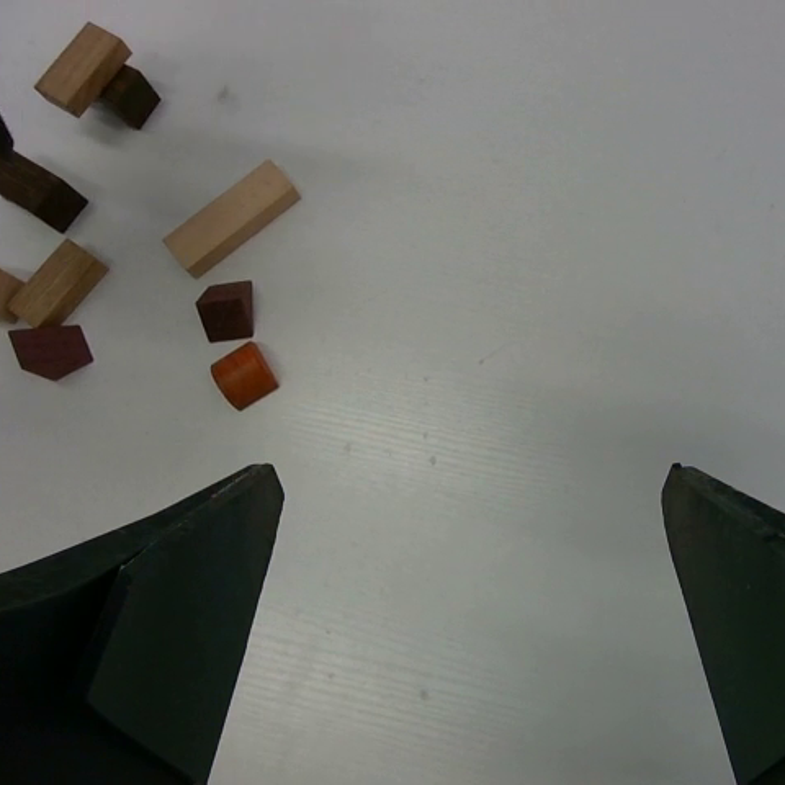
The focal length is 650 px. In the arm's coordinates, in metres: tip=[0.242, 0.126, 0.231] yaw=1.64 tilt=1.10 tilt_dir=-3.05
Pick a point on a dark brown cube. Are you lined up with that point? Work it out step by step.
Dark brown cube: at (49, 352)
Spot straight below the gripper: (492, 524)
Error right in the picture ≈ -0.273 m
Error up in the picture ≈ 0.106 m
Picture right, in the arm's axes = (cos(yaw), sin(yaw)) = (cos(1.64), sin(1.64)) = (-0.069, 0.998)
Picture up, in the arm's axes = (-sin(yaw), cos(yaw)) = (-0.998, -0.069)
Move = error right × picture right + error up × picture up = -0.273 × (-0.069, 0.998) + 0.106 × (-0.998, -0.069) = (-0.087, -0.280) m
Goal = tip + move = (0.242, 0.126) + (-0.087, -0.280) = (0.155, -0.154) m
Length of the move = √((-0.087)² + (-0.280)²) = 0.293 m
Lined up (within 0.02 m)? 0.293 ≥ 0.02, so no
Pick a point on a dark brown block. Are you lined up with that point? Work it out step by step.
Dark brown block: at (12, 175)
Spot straight below the gripper: (492, 524)
Error right in the picture ≈ -0.310 m
Error up in the picture ≈ 0.224 m
Picture right, in the arm's axes = (cos(yaw), sin(yaw)) = (cos(1.64), sin(1.64)) = (-0.069, 0.998)
Picture up, in the arm's axes = (-sin(yaw), cos(yaw)) = (-0.998, -0.069)
Move = error right × picture right + error up × picture up = -0.310 × (-0.069, 0.998) + 0.224 × (-0.998, -0.069) = (-0.202, -0.325) m
Goal = tip + move = (0.242, 0.126) + (-0.202, -0.325) = (0.040, -0.199) m
Length of the move = √((-0.202)² + (-0.325)²) = 0.383 m
Lined up (within 0.02 m)? 0.383 ≥ 0.02, so no
